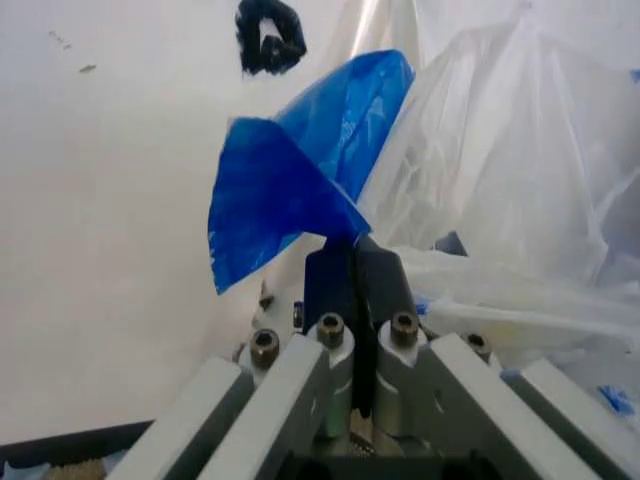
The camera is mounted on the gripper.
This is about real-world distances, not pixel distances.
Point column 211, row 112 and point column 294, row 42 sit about 9.0 centimetres from each other.
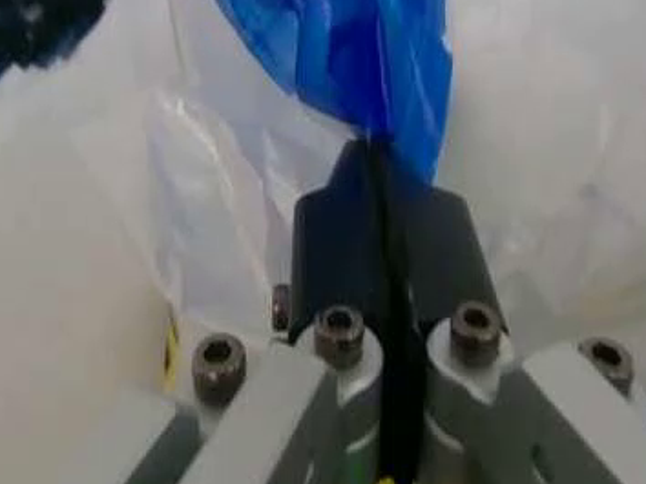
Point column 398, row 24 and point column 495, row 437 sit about 6.9 centimetres from each other.
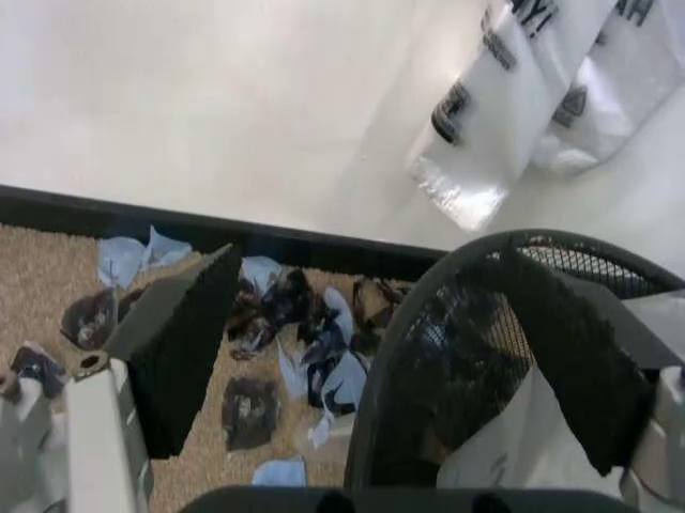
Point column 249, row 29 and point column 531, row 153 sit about 24.4 centimetres from each other.
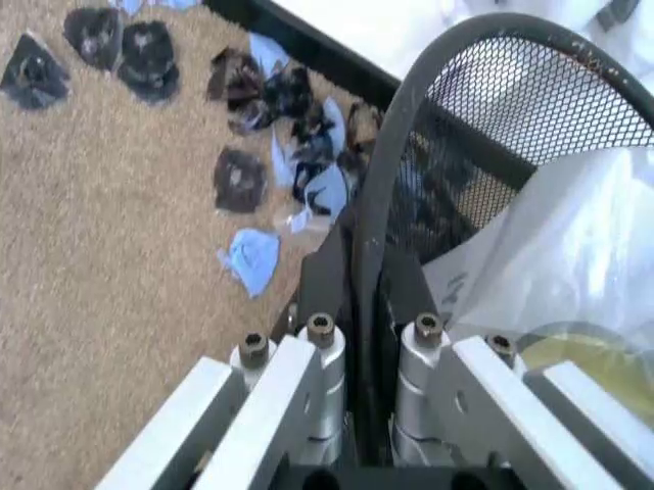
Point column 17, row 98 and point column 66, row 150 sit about 5.9 centimetres from each other.
